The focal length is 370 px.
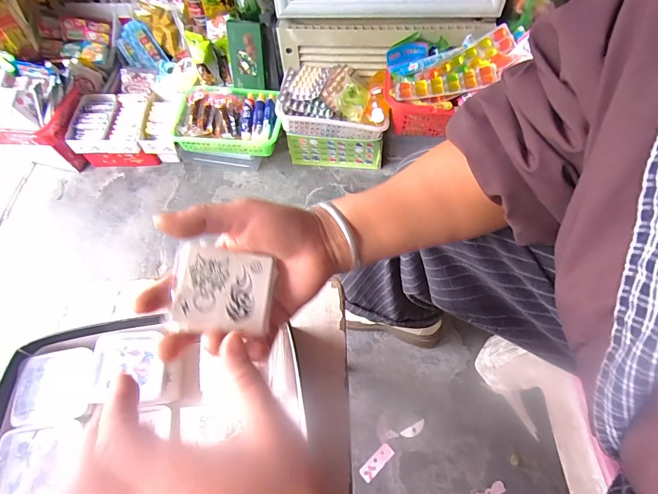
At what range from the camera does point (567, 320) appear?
24.9 cm

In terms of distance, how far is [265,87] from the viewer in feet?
3.21

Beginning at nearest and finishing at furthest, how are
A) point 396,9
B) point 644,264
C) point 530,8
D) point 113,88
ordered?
1. point 644,264
2. point 530,8
3. point 396,9
4. point 113,88

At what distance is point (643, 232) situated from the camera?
164mm

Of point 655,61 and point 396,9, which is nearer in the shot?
point 655,61

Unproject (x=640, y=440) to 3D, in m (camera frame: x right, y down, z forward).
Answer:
(0.148, 0.092, 0.175)

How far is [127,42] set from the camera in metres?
1.03

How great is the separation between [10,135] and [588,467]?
1.25 metres

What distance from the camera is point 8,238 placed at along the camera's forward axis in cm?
92.8

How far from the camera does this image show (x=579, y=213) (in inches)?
9.12

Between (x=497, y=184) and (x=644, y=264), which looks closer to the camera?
(x=644, y=264)

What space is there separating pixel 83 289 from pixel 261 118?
57.8 centimetres

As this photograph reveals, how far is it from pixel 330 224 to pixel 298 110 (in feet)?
2.28

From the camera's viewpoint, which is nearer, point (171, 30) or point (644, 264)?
point (644, 264)

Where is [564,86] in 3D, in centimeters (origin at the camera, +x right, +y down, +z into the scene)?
(15.4, -10.5, 24.2)

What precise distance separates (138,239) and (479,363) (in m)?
0.82

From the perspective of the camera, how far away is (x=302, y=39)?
89.7 centimetres

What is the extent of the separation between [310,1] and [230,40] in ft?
0.70

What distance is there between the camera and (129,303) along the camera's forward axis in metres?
0.37

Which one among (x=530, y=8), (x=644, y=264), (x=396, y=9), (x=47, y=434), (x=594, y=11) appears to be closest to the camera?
(x=644, y=264)

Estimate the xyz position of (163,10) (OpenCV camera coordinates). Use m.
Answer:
(-0.450, -0.643, 1.003)

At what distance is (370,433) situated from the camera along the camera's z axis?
684mm

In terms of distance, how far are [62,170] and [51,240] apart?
0.703 feet
